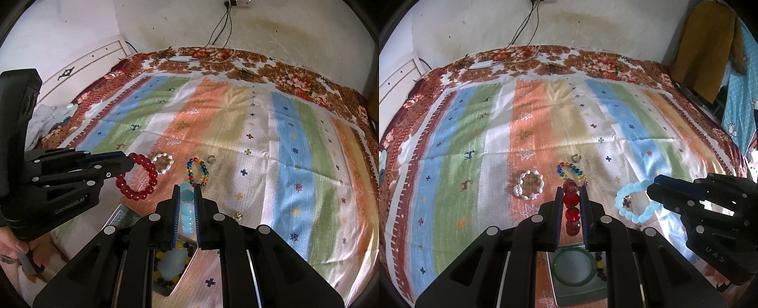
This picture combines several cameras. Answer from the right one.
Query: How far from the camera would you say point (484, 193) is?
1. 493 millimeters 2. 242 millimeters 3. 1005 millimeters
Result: 2. 242 millimeters
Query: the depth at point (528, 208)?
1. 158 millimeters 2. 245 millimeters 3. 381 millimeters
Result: 2. 245 millimeters
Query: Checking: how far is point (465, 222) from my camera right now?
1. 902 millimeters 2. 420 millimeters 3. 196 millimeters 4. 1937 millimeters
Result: 3. 196 millimeters
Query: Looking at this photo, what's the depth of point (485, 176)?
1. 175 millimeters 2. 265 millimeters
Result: 2. 265 millimeters
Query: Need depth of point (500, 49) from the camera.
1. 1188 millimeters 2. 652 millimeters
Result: 2. 652 millimeters
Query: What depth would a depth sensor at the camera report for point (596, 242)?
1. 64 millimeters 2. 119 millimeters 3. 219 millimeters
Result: 1. 64 millimeters
